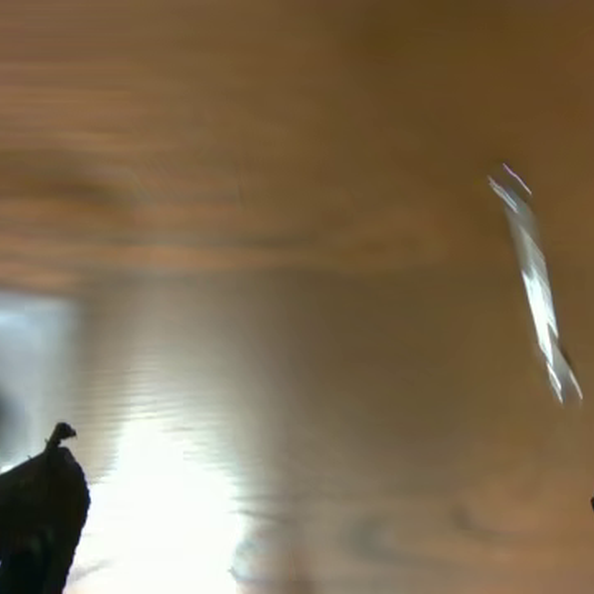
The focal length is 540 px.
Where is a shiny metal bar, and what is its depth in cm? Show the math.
Pixel: (509, 187)
Opposite edges: (503, 166), (575, 401)
Size in pixels = sqrt((575 - 503)**2 + (401 - 166)**2) = 246 px
Real size ~ 18.1 cm
Depth = focal length * real size / size in pixels = 540 * 18.1 / 246 = 39.7 cm
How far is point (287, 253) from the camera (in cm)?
34.7
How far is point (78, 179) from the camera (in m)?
0.321
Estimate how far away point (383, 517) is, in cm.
38.9
